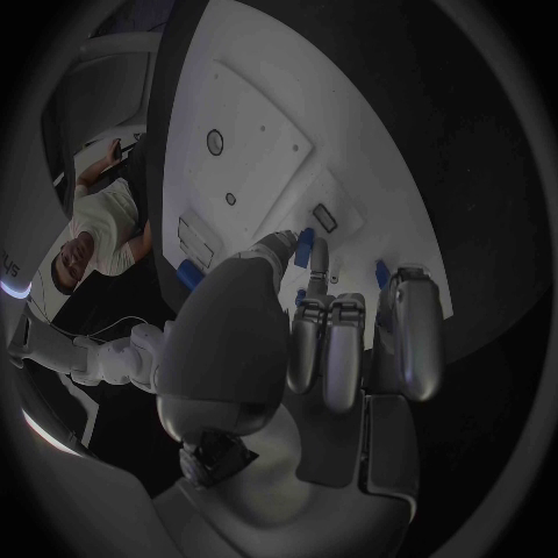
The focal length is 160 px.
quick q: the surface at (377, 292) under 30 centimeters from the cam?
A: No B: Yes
B

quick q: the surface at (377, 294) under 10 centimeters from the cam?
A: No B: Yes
A

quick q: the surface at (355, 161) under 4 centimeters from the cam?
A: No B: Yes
A

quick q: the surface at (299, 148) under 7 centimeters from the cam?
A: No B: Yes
A

